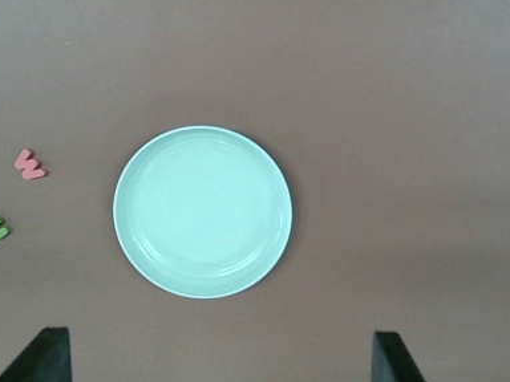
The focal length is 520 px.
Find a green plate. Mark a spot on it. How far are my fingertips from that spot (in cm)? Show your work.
Where the fingertips would meet: pixel (225, 342), depth ≈ 16.4 cm
Green plate: pixel (202, 212), depth ≈ 59.1 cm
Ahead = object depth - fingertip depth = 59.1 - 16.4 = 42.7 cm
Right of the fingertips ≈ -5.5 cm
Down from the fingertips ≈ 0.6 cm
Total distance = √(ahead² + right² + down²) = √(42.7² + (-5.5)² + 0.6²) = 43.1 cm
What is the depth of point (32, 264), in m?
0.61
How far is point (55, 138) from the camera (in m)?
0.58
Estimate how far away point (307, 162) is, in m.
0.58
